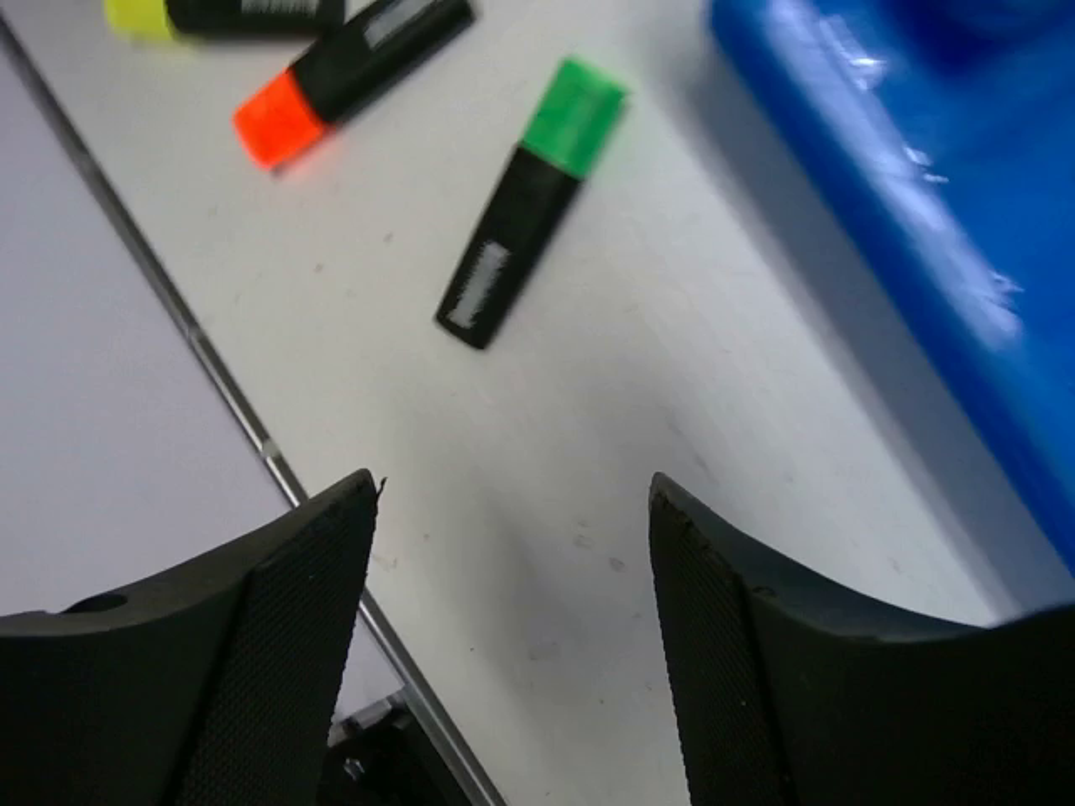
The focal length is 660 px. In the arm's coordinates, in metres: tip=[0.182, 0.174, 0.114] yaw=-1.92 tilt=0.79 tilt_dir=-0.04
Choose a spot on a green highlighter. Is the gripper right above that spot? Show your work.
Green highlighter: at (568, 130)
Where the gripper would land: (604, 419)
Offset right in the picture ≈ -0.011 m
Offset up in the picture ≈ 0.101 m
Picture right, in the arm's axes = (cos(yaw), sin(yaw)) = (cos(-1.92), sin(-1.92)) = (-0.342, -0.940)
Picture up, in the arm's axes = (-sin(yaw), cos(yaw)) = (0.940, -0.342)
Move = offset right × picture right + offset up × picture up = -0.011 × (-0.342, -0.940) + 0.101 × (0.940, -0.342) = (0.099, -0.024) m
Goal = tip + move = (0.182, 0.174) + (0.099, -0.024) = (0.281, 0.150) m
Distance to move = √(0.099² + (-0.024)²) = 0.102 m
Lined up (within 0.02 m)? 0.102 ≥ 0.02, so no
